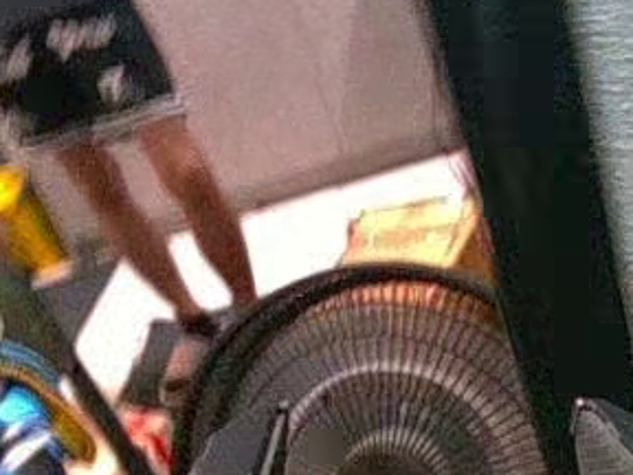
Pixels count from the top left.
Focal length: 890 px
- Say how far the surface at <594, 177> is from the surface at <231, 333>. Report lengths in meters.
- approximately 0.410 metres
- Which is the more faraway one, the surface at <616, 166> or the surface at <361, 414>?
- the surface at <361, 414>
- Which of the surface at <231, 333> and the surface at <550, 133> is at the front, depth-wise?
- the surface at <550, 133>
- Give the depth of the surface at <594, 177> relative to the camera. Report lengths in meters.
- approximately 0.249 metres
